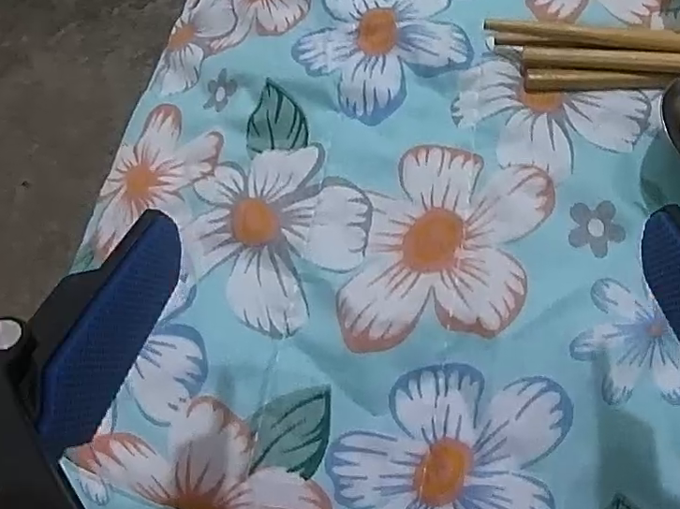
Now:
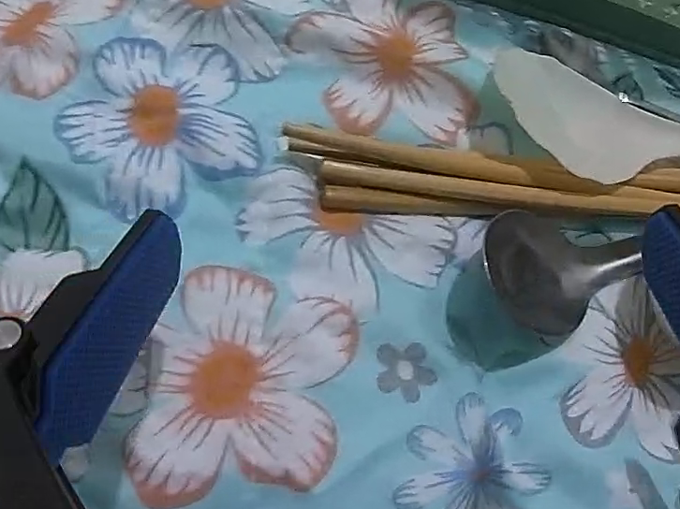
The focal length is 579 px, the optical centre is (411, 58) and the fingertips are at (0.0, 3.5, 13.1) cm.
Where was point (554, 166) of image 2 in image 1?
out of view
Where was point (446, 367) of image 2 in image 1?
[635, 224]
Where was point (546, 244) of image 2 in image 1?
out of view
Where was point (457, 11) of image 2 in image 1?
out of view
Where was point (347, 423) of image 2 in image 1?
[537, 274]
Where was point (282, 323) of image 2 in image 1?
[486, 188]
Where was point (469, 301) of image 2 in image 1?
[661, 166]
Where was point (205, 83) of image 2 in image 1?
[420, 1]
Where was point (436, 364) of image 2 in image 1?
[625, 221]
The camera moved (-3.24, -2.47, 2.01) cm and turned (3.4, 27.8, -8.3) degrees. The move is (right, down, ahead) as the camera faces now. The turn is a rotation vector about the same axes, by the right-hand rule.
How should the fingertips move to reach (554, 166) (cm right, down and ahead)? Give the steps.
Same point in image 1: out of view, so can't triangulate
Depth by eye ~ 20.0 cm
Right of the camera ~ 5.1 cm
Down from the camera ~ 3.9 cm
From the fingertips = (right, down, depth) - fingertips = (5.1, 3.9, 20.0) - (0.0, 3.5, 13.1) = (5.1, 0.4, 6.9) cm
Would the fingertips close on that exact spot? no
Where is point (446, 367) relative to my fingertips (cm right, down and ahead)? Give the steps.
Same point in image 1: (635, 224)
Lens distortion: too large to triangulate
Depth by eye ~ 14.8 cm
Right of the camera ~ 1.0 cm
Down from the camera ~ 8.8 cm
From the fingertips = (right, down, depth) - fingertips = (1.0, 8.8, 14.8) - (0.0, 3.5, 13.1) = (1.0, 5.3, 1.7) cm
Would the fingertips close on that exact spot? no
